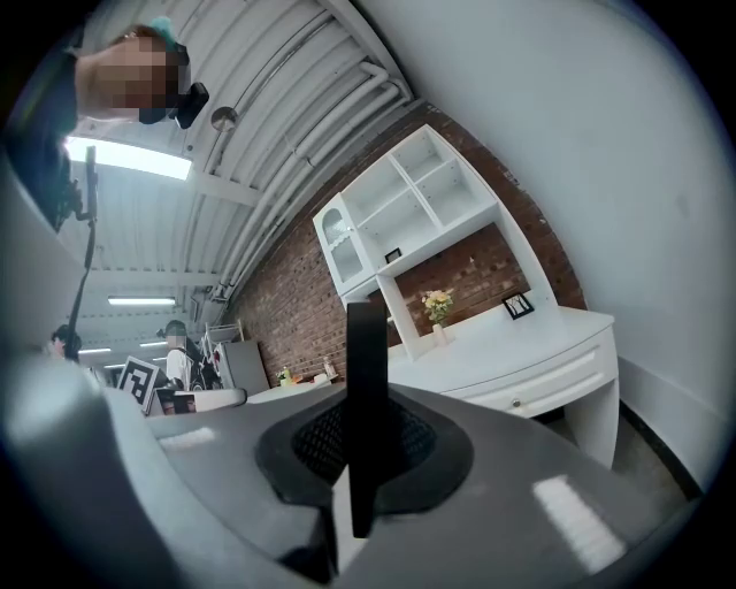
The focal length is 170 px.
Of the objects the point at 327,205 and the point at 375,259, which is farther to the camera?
the point at 327,205

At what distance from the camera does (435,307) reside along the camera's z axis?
2.854 ft

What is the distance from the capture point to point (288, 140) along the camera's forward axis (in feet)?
4.186

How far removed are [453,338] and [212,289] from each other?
3999 millimetres

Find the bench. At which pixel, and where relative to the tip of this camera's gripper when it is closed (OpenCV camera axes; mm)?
(518,346), offset (477, 109, 322)

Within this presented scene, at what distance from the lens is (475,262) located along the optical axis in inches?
36.52

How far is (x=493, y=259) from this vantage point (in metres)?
0.870

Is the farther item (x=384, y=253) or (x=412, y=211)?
(x=384, y=253)

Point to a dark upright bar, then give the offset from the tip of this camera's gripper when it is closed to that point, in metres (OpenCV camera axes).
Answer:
[365, 367], offset (0.006, -0.013, -0.015)

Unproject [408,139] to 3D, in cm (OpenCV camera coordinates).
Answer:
(24.3, -90.9, 80.1)

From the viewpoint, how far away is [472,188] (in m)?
0.754

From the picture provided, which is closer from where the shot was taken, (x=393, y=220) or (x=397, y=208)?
(x=397, y=208)

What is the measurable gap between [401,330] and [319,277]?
41.43 inches

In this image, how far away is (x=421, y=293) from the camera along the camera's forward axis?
1110 mm

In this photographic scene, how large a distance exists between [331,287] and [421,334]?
872mm

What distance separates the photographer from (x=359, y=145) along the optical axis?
1.341 m

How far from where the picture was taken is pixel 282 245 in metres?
2.001

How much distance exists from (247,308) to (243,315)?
0.989 feet

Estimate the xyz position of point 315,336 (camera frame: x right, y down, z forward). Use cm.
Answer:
(-51.7, 41.7, 167.2)
